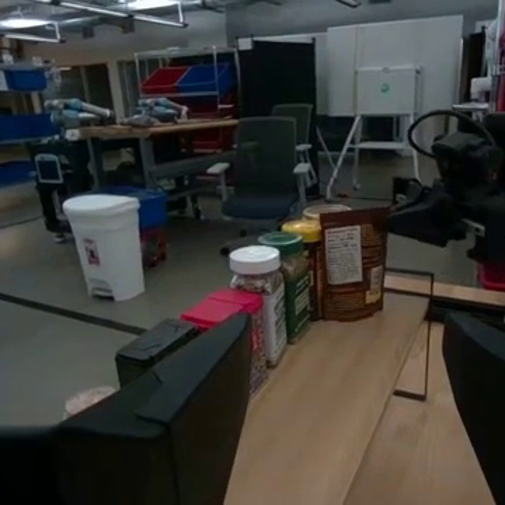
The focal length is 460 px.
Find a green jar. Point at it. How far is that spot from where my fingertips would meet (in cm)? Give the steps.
Where the fingertips would meet: pixel (350, 336), depth: about 11.0 cm
Green jar: pixel (282, 240), depth: about 44.0 cm
Ahead = object depth - fingertip depth = 44.0 - 11.0 = 33.0 cm
Right of the fingertips: about -3.5 cm
Down from the fingertips: about -3.4 cm
Total distance = sqrt(ahead^2 + right^2 + down^2) = sqrt(33.0^2 + (-3.5)^2 + (-3.4)^2) = 33.4 cm
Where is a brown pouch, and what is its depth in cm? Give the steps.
Location: (354, 230)
Edges: (354, 211), (357, 319)
Size in pixels = sqrt((357 - 354)^2 + (319 - 211)^2) = 108 px
Physical size: about 12.0 cm
Depth = focal length * physical size / size in pixels = 460 * 12.0 / 108 = 51.1 cm
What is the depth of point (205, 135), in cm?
422.7
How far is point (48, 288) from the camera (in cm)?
303.7
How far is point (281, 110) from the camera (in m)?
3.790
